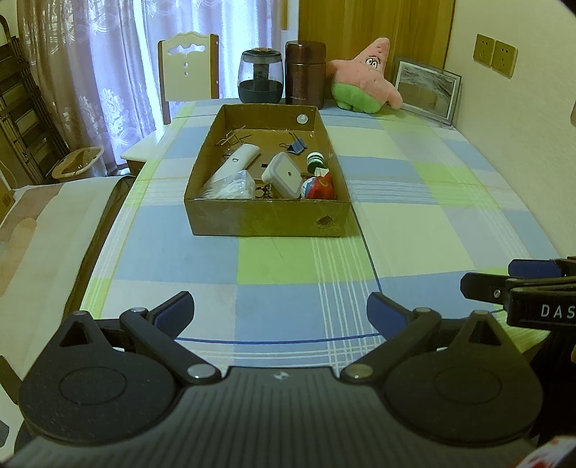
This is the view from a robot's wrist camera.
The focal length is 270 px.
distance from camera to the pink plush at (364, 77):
0.601 m.
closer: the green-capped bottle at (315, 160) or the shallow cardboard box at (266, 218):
The shallow cardboard box.
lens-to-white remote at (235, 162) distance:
0.447 m.
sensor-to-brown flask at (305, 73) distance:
0.616 m.
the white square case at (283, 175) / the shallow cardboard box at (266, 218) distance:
0.087 m.
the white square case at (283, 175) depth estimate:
0.393 m.
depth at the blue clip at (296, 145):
0.518 m.
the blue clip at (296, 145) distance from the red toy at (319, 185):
0.206 m.
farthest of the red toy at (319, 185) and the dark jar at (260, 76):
The dark jar.
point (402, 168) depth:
0.499 m.
